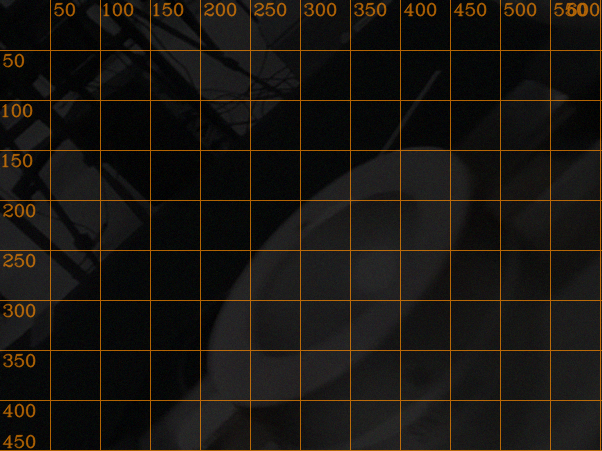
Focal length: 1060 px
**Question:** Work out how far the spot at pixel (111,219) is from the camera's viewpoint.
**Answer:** 270.1 cm.

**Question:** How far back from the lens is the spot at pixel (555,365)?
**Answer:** 21.6 cm.

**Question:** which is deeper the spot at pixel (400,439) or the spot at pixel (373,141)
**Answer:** The spot at pixel (373,141).

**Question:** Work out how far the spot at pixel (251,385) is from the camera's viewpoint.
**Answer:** 23.4 cm.

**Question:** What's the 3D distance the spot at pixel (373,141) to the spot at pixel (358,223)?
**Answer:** 33.2 cm.

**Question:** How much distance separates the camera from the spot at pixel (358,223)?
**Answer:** 26.3 cm.

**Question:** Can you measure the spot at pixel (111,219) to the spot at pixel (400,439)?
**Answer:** 253.1 cm.

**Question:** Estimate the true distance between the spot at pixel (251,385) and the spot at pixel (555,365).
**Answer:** 6.5 cm.

